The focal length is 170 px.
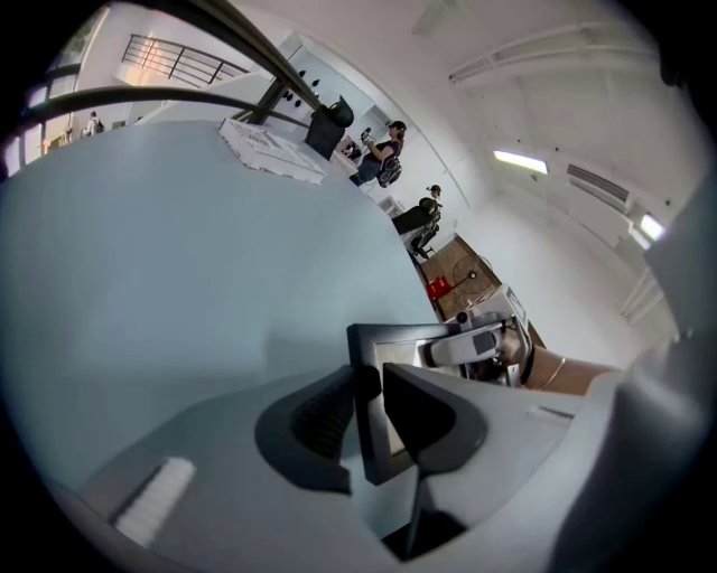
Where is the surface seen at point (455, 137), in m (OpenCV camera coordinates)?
(1.960, -3.010, 2.532)

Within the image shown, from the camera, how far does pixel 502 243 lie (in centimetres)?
283.9

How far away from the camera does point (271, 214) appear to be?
0.703ft

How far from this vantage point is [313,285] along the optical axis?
0.644ft

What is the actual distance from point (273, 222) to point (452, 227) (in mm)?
4746

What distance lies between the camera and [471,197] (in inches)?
134.96

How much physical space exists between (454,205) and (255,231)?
456.1 centimetres

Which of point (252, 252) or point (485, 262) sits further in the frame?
point (485, 262)

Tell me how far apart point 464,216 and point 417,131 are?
2357 millimetres

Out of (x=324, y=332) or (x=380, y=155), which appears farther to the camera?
(x=380, y=155)

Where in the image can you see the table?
(303, 241)

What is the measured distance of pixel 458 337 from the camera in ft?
0.446

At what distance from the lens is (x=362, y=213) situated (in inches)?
23.21

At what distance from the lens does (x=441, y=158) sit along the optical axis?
2874 mm

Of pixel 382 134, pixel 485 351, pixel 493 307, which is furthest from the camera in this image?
pixel 382 134

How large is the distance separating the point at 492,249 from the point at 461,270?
2.686 ft

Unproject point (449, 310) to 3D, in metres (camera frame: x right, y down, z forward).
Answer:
(1.856, 0.575, 3.224)

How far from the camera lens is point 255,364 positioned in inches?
4.08
